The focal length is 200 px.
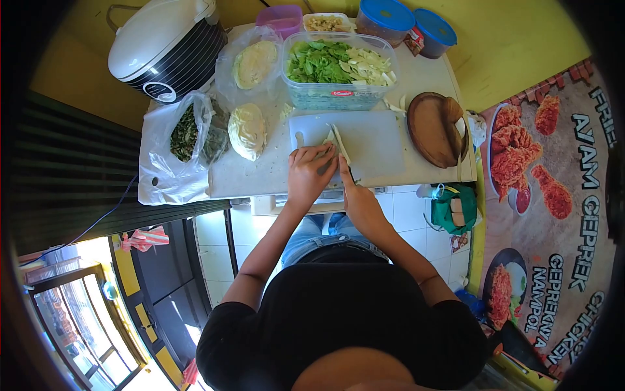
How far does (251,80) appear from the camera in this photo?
37.3cm

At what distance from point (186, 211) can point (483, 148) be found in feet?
6.592

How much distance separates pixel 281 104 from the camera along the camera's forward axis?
41.1 cm

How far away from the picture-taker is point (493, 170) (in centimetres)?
108.2

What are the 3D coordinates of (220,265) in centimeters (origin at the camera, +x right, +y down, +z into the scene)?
(-70.9, 53.7, 128.8)

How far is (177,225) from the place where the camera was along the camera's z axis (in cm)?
118.9

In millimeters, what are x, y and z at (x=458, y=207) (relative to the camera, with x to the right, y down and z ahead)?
(988, 103, 1137)

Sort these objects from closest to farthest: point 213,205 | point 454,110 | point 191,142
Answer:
point 191,142
point 454,110
point 213,205

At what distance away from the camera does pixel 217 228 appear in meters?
1.299

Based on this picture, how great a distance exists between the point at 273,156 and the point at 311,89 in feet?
0.527

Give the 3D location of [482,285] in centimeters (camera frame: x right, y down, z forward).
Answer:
(140.9, 79.0, 112.0)

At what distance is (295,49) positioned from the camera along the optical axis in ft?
1.030

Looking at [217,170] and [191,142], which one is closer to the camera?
[191,142]

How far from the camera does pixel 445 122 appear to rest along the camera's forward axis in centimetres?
39.6

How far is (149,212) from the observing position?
0.529m

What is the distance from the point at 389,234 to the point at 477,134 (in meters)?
1.464

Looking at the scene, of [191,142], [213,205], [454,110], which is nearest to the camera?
[191,142]

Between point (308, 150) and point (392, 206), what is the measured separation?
45.29 inches

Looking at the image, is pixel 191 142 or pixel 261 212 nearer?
pixel 191 142

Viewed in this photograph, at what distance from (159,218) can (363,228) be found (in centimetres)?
73.8

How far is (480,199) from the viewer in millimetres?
1265

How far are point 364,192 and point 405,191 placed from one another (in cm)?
118.9

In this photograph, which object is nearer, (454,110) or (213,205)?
(454,110)
